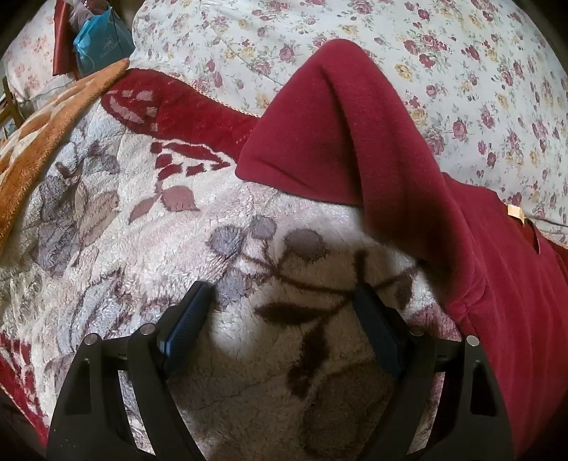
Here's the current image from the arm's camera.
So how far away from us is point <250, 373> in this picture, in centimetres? 8.4 cm
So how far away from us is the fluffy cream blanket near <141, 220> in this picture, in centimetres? 16.5 cm
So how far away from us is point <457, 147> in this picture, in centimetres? 20.6 cm
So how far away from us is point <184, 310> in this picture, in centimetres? 8.4 cm
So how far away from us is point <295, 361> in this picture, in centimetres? 8.9 cm
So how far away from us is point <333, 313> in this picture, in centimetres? 10.5 cm
